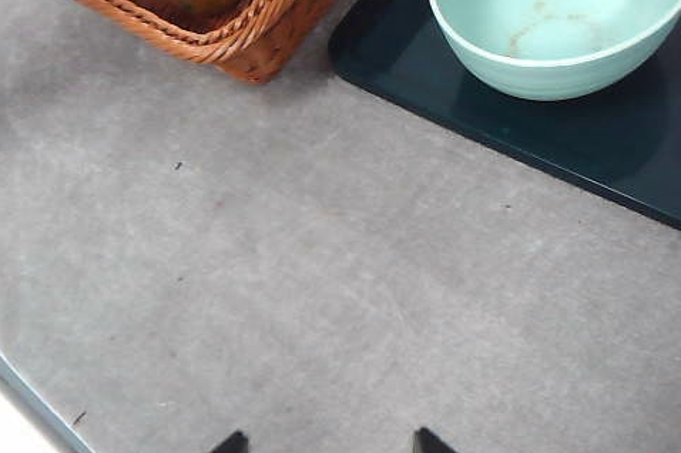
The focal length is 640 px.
what in-plane offset gets the end effector aligned with the dark tray at 673,143 in the wrist cam view
Report lengths in centimeters. Format: JSON Positive means right and up.
Answer:
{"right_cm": 16.3, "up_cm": 3.0}
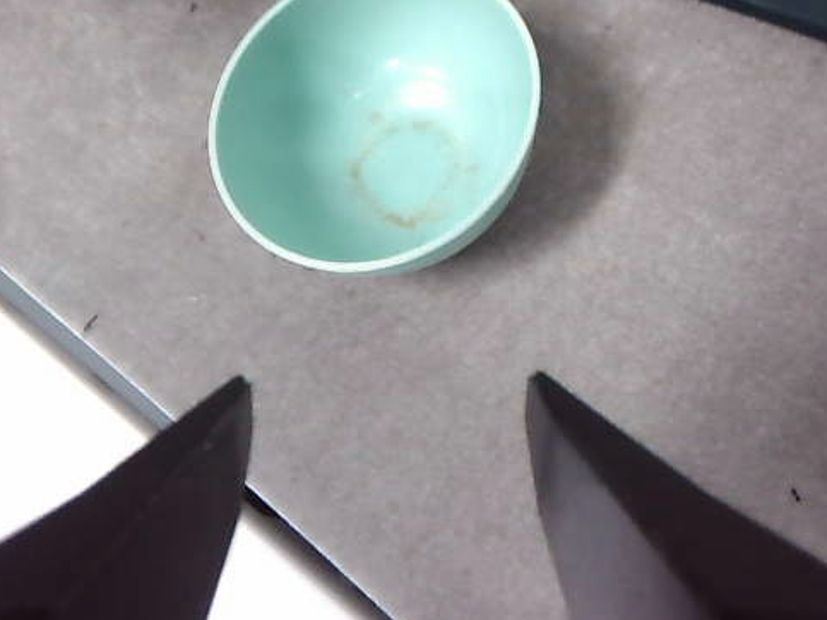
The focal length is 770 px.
what in-plane offset gets the end effector aligned with the teal-green bowl at 377,101 in the wrist cam view
Report lengths in centimeters. Format: JSON Count right and up as positive.
Answer:
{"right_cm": -0.4, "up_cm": 0.1}
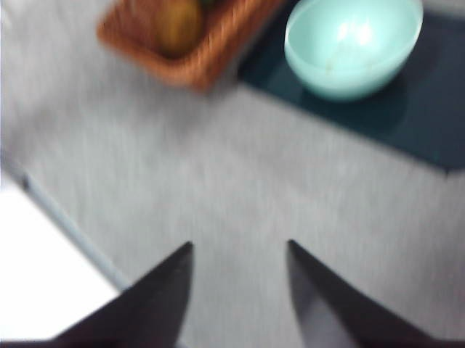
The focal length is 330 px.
what in-plane offset gets the end effector aligned with the dark tray at 415,116 in the wrist cam view
Report lengths in centimeters. Format: JSON Positive means right and up.
Answer:
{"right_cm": 16.9, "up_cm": 0.9}
